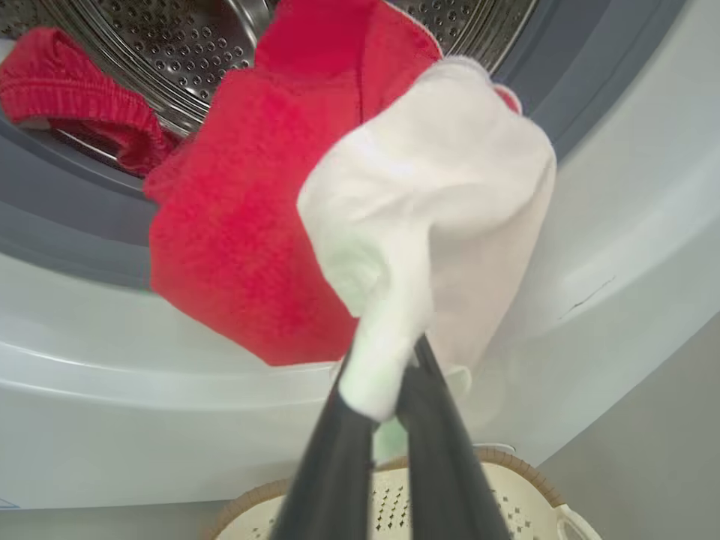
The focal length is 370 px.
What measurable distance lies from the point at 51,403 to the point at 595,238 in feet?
0.95

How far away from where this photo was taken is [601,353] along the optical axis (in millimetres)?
201

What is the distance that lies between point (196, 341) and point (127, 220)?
69mm

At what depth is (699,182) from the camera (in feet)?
0.47

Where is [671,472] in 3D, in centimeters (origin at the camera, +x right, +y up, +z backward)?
(33.1, -21.7, -36.3)

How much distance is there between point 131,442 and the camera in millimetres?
237

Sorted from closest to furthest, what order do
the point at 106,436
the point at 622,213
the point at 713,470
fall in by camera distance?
1. the point at 622,213
2. the point at 106,436
3. the point at 713,470

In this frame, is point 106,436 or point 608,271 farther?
point 106,436

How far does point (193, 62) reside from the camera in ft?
1.39

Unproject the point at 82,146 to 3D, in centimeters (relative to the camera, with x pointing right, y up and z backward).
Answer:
(-15.3, 6.8, -20.7)

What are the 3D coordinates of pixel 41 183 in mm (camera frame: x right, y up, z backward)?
(-145, 40, -173)

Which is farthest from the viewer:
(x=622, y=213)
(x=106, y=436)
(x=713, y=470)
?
(x=713, y=470)

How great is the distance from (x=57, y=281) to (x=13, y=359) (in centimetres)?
5.5

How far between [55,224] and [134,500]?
268 millimetres

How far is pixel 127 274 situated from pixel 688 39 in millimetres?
243

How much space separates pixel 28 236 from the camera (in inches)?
6.15

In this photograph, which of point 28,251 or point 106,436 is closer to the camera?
point 28,251

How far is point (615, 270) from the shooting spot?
0.541ft

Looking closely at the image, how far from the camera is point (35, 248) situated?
16.0cm

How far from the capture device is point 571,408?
0.25 meters

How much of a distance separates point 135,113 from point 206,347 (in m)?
0.13

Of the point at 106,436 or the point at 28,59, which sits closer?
the point at 28,59

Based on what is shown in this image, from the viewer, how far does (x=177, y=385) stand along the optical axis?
212 millimetres
